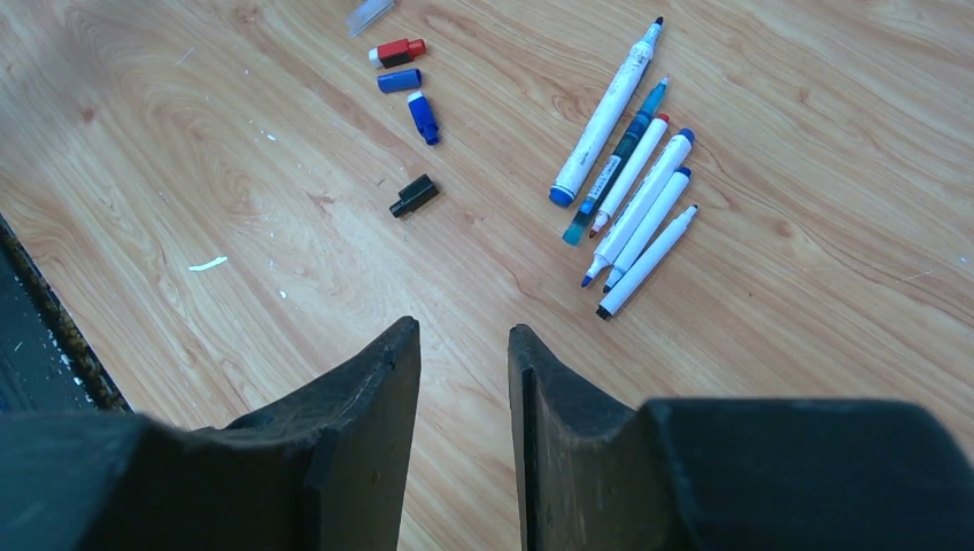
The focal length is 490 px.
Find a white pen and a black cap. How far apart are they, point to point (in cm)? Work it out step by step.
White pen: at (647, 263), depth ≈ 27.9 cm
Black cap: at (420, 189), depth ≈ 32.0 cm
Difference across the image ≈ 14.2 cm
Depth difference = 32.0 − 27.9 = 4.1 cm
Total distance = √(difference across the image² + depth difference²) = √(14.2² + 4.1²) = 14.8 cm
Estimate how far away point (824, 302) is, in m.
0.260
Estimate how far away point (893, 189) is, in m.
0.264
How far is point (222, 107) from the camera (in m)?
0.395
